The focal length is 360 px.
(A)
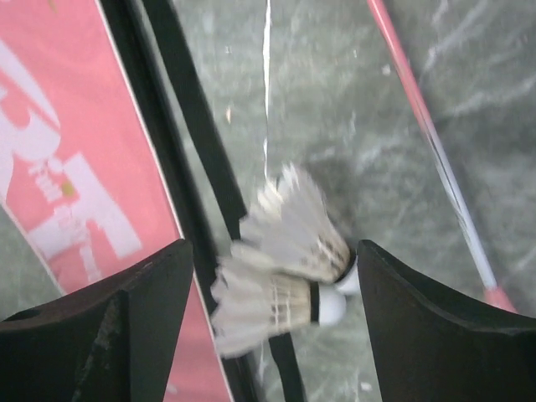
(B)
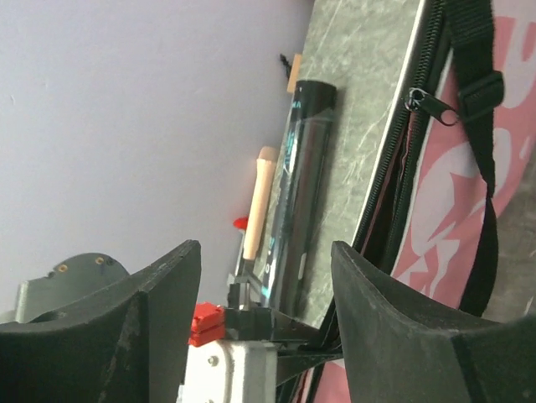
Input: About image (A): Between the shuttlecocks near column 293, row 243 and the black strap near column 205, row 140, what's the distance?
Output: 3.8in
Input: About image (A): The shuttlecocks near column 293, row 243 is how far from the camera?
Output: 7.6in
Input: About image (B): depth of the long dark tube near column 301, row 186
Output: 22.8in
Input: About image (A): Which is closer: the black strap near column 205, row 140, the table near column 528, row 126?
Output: the table
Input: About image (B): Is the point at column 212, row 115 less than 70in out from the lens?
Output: yes
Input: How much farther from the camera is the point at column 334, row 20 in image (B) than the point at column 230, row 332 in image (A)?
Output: 15.6in
